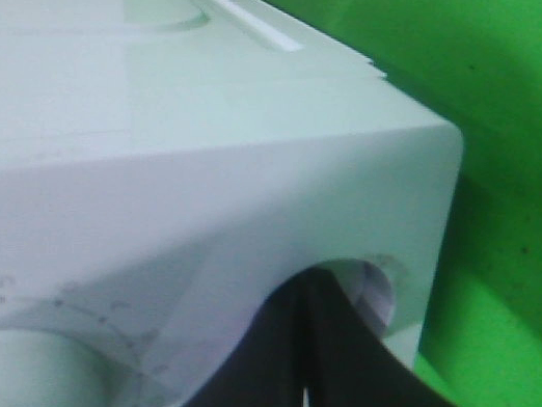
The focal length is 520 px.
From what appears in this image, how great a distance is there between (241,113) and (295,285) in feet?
0.12

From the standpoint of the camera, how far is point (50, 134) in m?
0.08

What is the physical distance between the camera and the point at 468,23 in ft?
0.40

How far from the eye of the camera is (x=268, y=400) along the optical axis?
0.234 feet

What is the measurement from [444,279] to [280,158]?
0.244 feet

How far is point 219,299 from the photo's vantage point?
0.323ft

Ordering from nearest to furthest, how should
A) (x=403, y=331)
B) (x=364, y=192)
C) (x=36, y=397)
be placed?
(x=36, y=397) < (x=364, y=192) < (x=403, y=331)

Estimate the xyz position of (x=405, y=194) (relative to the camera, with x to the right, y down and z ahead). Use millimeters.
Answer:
(27, -2, 105)

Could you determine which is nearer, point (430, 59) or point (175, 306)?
point (175, 306)

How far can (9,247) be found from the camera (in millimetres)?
80

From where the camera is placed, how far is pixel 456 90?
128mm

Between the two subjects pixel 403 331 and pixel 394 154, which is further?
pixel 403 331

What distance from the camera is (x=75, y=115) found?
0.292ft

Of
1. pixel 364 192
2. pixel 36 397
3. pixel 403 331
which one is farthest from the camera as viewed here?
pixel 403 331

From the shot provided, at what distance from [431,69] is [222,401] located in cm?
10.2

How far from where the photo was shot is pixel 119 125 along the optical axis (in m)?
0.09

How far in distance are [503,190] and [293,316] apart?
0.06 m

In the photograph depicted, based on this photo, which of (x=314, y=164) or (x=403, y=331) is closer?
(x=314, y=164)

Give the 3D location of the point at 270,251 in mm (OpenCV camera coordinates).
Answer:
(0, 9, 98)

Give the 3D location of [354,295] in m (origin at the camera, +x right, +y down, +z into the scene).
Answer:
(0.019, 0.021, 0.120)

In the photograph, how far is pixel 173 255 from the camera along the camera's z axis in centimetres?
9.0

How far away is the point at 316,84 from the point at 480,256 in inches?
2.31
